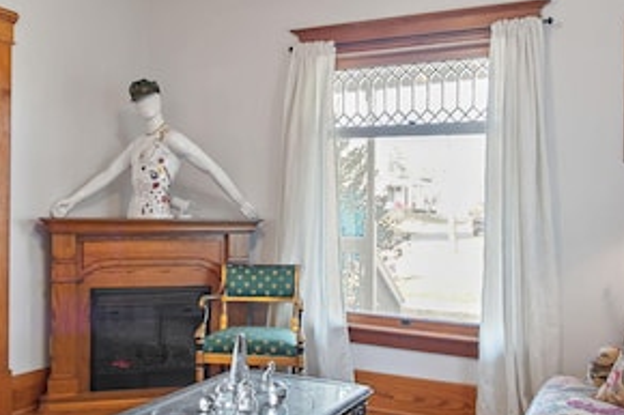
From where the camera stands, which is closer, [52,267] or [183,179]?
[52,267]

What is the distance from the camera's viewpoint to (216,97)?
4.67 metres

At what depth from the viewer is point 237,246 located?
4.50m

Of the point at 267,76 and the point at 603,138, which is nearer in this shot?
the point at 603,138

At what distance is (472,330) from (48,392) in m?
2.53

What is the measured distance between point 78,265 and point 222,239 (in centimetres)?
91

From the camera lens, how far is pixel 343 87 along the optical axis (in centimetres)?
436

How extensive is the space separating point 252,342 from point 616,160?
2.12 m

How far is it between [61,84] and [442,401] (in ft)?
9.84

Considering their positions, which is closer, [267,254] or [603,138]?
[603,138]

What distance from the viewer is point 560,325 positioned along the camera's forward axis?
12.1 ft

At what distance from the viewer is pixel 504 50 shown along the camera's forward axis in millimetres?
3789

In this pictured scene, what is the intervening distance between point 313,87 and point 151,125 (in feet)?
3.48

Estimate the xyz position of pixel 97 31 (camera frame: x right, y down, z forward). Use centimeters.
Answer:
(-145, -119, 446)

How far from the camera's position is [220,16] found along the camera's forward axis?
15.2 feet

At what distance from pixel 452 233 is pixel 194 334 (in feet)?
5.54

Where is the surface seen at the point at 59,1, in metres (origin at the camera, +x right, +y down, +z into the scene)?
(-1.60, -1.30, 4.14)

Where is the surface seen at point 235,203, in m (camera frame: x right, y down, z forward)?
(-0.52, -0.03, 4.50)

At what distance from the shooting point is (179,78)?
4781 millimetres

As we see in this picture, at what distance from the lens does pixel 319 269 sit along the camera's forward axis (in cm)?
418

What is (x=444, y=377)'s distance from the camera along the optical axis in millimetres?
4022
